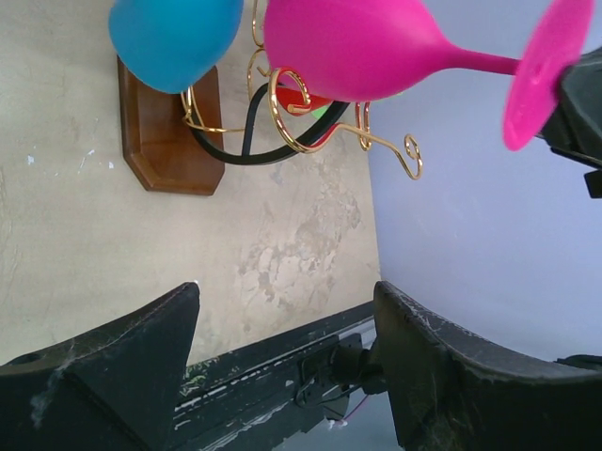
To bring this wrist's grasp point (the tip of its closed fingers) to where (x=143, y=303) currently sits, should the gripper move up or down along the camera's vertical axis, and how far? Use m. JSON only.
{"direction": "down", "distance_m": 0.057}

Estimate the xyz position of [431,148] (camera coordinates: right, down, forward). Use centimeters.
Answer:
(29.0, -18.4, 84.2)

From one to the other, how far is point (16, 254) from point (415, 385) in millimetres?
347

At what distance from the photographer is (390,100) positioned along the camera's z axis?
90.3cm

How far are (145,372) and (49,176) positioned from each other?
1.043 feet

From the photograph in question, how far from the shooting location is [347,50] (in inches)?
8.26

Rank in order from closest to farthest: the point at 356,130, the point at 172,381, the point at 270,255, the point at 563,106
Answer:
the point at 172,381 → the point at 563,106 → the point at 356,130 → the point at 270,255

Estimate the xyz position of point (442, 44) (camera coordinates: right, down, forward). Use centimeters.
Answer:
(7.5, -10.1, 19.8)

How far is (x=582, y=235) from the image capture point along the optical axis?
67.1 cm

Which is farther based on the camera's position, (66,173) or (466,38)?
(466,38)

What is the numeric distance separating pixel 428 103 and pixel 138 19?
2.397 feet

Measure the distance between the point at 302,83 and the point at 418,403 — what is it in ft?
0.59

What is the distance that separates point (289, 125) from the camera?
64.6 cm

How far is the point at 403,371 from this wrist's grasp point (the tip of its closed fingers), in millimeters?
59

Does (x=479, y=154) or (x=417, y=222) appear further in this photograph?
(x=417, y=222)

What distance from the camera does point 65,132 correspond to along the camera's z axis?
0.35 m

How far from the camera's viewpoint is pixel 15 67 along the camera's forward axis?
0.32 metres

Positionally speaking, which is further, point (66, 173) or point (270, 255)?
point (270, 255)

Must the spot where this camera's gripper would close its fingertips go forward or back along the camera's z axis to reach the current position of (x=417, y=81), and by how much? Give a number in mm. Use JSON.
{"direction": "forward", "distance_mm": 69}

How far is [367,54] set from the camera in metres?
0.21

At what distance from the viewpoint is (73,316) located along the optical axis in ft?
1.10

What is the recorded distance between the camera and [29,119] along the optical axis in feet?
1.07

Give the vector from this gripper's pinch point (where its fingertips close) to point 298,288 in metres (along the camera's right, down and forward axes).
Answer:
(-0.004, 0.076, 0.466)

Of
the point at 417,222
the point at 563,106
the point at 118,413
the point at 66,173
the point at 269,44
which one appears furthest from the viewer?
the point at 417,222

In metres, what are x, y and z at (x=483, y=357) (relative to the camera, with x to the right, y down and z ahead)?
(0.036, 0.026, 0.073)

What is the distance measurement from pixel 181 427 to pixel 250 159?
1.010ft

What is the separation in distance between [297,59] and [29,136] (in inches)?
10.28
